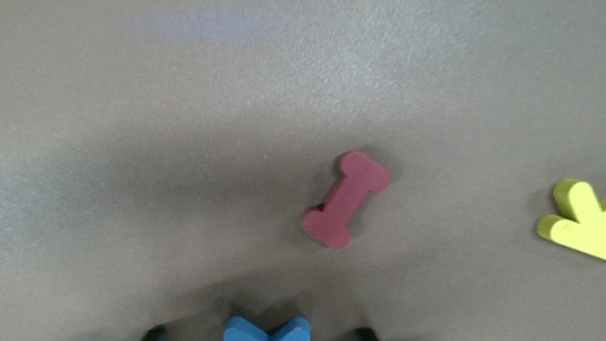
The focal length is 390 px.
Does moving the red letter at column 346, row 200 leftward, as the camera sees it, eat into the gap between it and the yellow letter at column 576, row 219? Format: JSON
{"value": "no"}
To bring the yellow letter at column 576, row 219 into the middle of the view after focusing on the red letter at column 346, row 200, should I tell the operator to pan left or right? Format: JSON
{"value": "right"}
